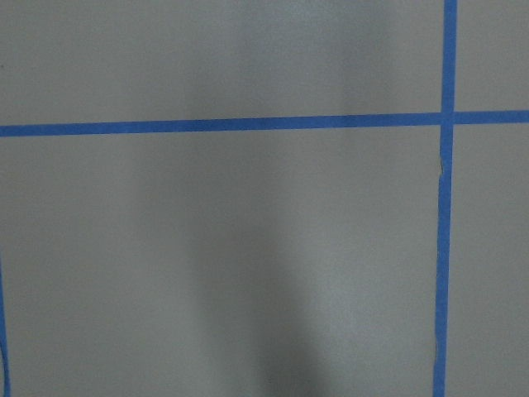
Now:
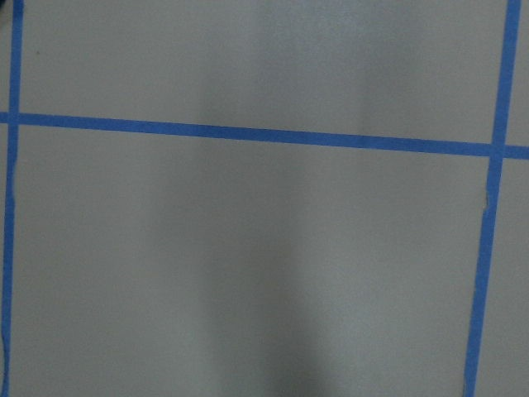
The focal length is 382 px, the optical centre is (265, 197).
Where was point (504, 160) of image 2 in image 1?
[454, 126]
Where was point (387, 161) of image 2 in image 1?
[344, 138]
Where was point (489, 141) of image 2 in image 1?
[440, 110]
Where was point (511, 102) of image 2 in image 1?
[456, 71]
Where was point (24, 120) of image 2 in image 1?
[0, 132]
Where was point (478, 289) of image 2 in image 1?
[441, 251]
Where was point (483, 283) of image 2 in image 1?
[446, 245]
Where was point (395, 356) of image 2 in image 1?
[369, 322]
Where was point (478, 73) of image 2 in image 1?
[422, 45]
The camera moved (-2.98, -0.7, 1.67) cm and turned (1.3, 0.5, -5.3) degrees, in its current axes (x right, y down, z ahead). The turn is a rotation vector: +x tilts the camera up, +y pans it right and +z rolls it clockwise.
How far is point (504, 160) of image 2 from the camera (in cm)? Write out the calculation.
Match in image 1: (454, 126)
Lens distortion: small
Without the rotation = (454, 126) rotated by (-1.3, -0.5, 5.3) degrees = (455, 153)
Shift in x = 455 - 504 = -49 px
Pixels from centre = 455 - 265 = 190 px
Depth = (focal length * move right - pixels from centre * move ahead) / shift = (382 * (-2.98) - 190 * 1.67) / (-49) = (-1138.36 - 317.3) / (-49) = -1455.66 / (-49) = 29.7 cm
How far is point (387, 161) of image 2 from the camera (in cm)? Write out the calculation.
Match in image 1: (344, 138)
Lens distortion: small
Without the rotation = (344, 138) rotated by (-1.3, -0.5, 5.3) degrees = (345, 154)
Shift in x = 345 - 387 = -42 px
Pixels from centre = 345 - 265 = 80 px
Depth = (focal length * move right - pixels from centre * move ahead) / shift = (382 * (-2.98) - 80 * 1.67) / (-42) = (-1138.36 - 133.6) / (-42) = -1271.96 / (-42) = 30.3 cm
